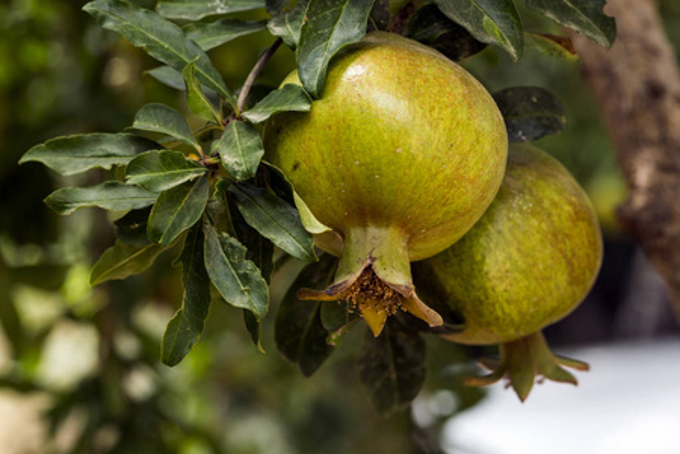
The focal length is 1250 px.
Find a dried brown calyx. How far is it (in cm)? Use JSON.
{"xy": [375, 300], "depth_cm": 42.8}
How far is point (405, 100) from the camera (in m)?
0.41
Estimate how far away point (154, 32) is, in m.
0.45
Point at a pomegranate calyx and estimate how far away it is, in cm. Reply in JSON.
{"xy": [528, 365], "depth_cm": 50.7}
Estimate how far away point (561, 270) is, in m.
0.47
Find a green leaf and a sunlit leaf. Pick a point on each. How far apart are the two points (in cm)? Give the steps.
Green leaf: pixel (189, 301), depth ≈ 43.0 cm
Sunlit leaf: pixel (88, 152), depth ≈ 44.1 cm
Gap across the image ≈ 6.4 cm
Depth gap = 44.1 - 43.0 = 1.1 cm
Distance = √(gap across the image² + depth gap²) = √(6.4² + 1.1²) = 6.5 cm
